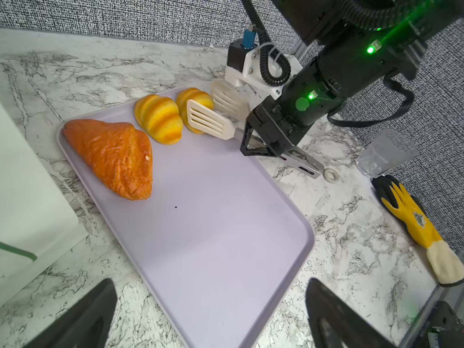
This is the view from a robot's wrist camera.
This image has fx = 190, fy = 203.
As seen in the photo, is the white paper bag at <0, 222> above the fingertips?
Yes.

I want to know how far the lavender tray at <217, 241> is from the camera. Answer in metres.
I'd estimate 0.290 meters.

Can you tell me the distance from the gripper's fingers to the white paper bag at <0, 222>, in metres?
Close to 0.132 meters.

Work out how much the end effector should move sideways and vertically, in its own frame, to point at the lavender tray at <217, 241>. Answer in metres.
The gripper should go 0.015 meters to the right and 0.121 meters down.

